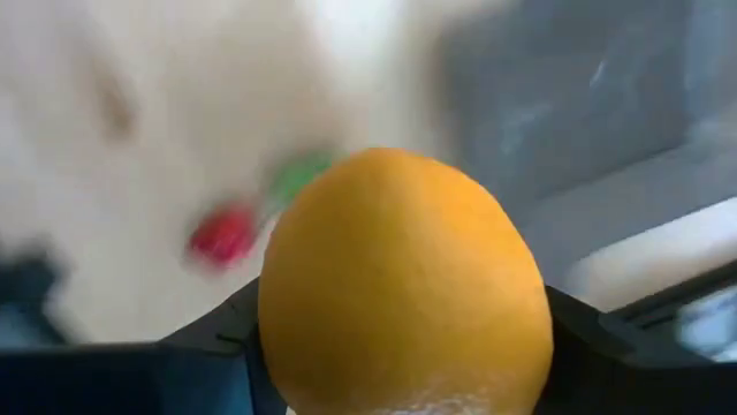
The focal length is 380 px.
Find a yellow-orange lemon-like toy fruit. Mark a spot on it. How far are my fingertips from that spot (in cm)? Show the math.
Where the fingertips would meet: at (407, 273), depth: about 10.9 cm
Yellow-orange lemon-like toy fruit: at (396, 283), depth: about 6.1 cm
Forward = object depth - fingertip depth = 6.1 - 10.9 = -4.8 cm
Right of the fingertips: about -0.6 cm
Down from the fingertips: about -0.7 cm
Total distance = sqrt(forward^2 + right^2 + down^2) = sqrt((-4.8)^2 + (-0.6)^2 + (-0.7)^2) = 4.9 cm
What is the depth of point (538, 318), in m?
0.066
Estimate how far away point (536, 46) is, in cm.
20.8
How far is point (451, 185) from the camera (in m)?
0.071
